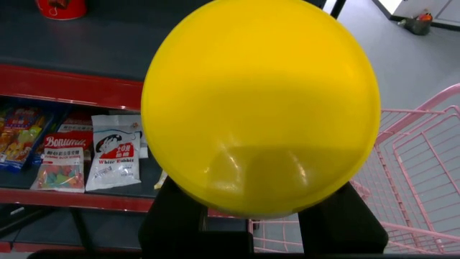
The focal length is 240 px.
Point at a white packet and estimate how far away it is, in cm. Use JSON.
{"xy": [113, 172], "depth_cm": 64.3}
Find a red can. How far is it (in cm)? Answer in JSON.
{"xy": [52, 11], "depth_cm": 35.9}
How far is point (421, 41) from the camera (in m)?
2.72
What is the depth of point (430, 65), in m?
2.49
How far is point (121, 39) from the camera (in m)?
0.36
